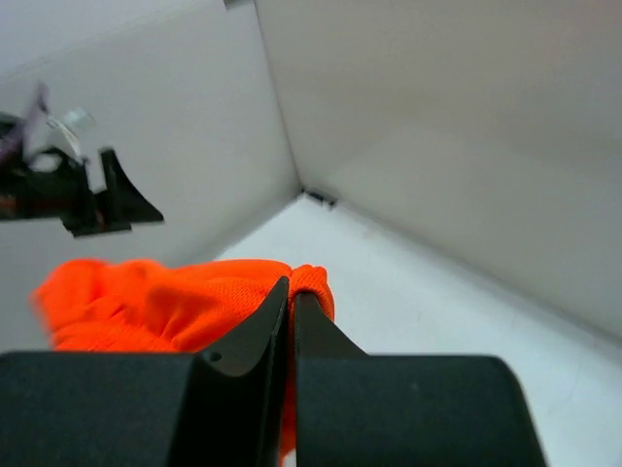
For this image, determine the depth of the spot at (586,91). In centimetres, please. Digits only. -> 44.9
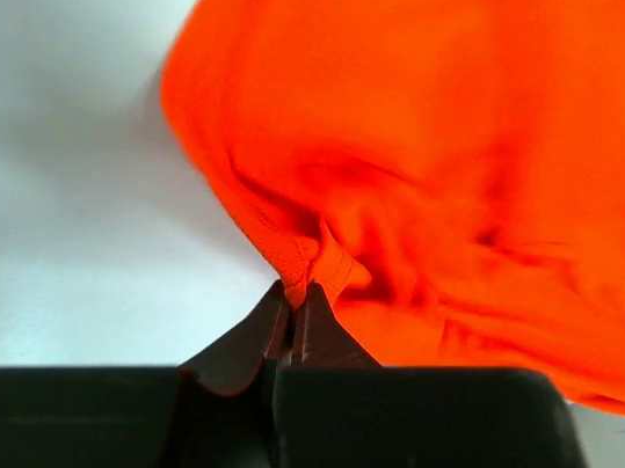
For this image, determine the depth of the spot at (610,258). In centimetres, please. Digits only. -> 26.7
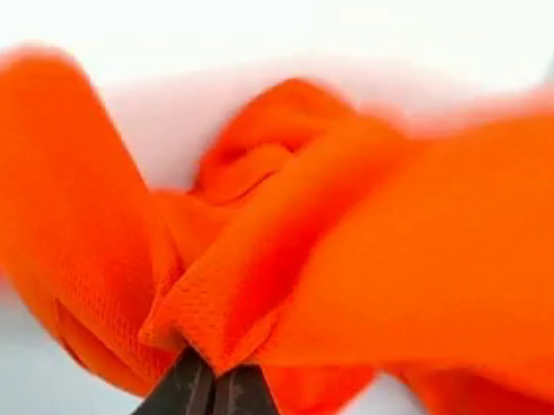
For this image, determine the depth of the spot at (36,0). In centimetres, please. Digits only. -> 39.2
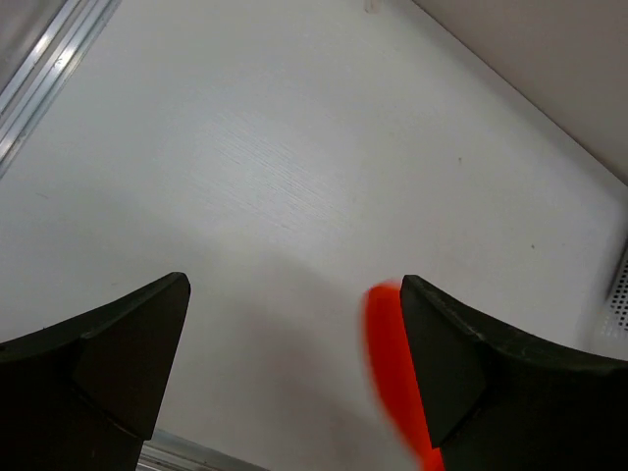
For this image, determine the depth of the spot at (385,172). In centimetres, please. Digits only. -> 56.5
